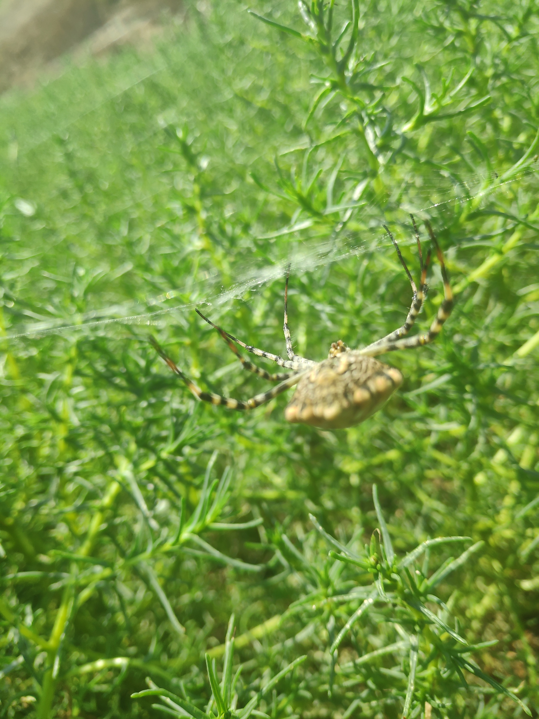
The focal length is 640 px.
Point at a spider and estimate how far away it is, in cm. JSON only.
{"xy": [342, 368], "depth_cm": 9.2}
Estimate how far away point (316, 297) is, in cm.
13.6
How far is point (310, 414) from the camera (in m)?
0.09
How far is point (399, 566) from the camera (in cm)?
8.9
